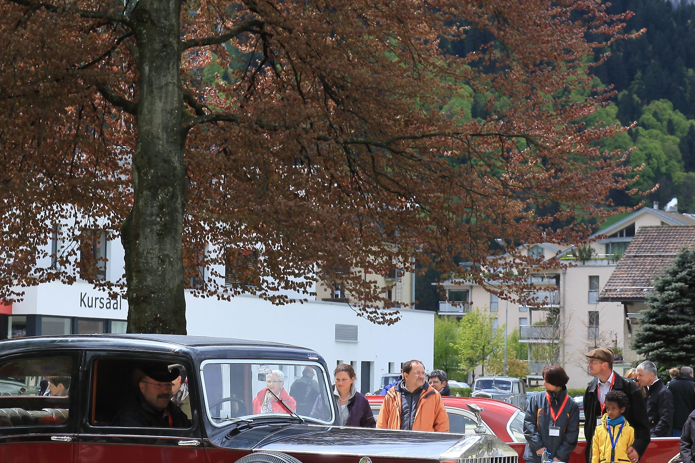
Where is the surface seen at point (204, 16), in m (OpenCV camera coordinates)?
(-1.74, -2.61, 17.53)

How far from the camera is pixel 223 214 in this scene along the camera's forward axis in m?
15.0

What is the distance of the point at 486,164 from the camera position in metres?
15.6

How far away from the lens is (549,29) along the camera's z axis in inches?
602

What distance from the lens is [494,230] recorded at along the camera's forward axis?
15200mm

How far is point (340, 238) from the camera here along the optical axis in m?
14.4

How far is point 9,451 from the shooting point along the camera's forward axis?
920 cm

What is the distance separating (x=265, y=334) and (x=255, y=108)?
38254mm

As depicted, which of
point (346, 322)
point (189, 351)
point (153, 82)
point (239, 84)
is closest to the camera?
point (189, 351)

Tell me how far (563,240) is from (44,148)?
5.62 meters

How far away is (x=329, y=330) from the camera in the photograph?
59476 mm

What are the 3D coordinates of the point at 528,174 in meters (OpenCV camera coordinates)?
(1.90, -0.60, 15.20)

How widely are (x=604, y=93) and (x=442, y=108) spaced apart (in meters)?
1.94

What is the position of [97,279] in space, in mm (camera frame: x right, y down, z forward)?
(-3045, 584, 17565)

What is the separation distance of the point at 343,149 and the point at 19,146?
3371 millimetres

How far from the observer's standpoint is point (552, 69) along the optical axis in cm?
1573

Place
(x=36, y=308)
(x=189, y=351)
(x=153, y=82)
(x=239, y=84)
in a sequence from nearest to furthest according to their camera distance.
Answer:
(x=189, y=351) < (x=153, y=82) < (x=239, y=84) < (x=36, y=308)

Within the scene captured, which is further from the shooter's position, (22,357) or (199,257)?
(199,257)

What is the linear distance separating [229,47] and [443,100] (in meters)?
4.81

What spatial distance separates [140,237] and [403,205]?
2839 millimetres

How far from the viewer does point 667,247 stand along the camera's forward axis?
70.9 meters

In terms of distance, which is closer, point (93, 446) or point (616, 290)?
point (93, 446)
